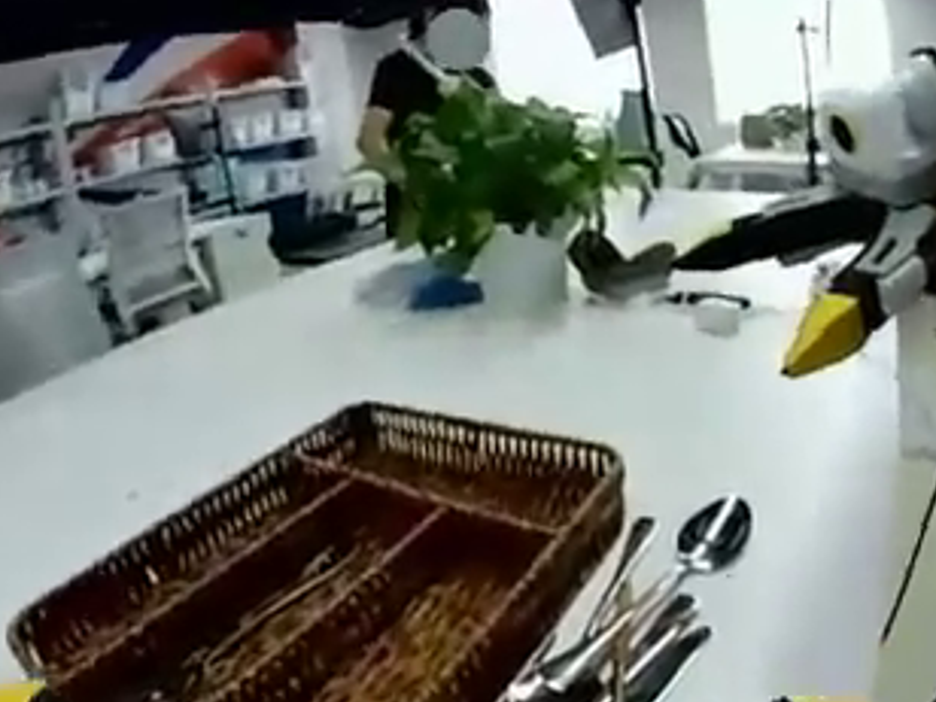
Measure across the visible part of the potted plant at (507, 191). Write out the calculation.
True size ≈ 26.7 cm
Opposite edges: (408, 126), (570, 233)
Size in pixels = √((570 - 408)² + (233 - 126)²) = 194 px
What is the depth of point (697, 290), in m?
0.880
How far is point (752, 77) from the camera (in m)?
3.745
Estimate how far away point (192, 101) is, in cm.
457.0
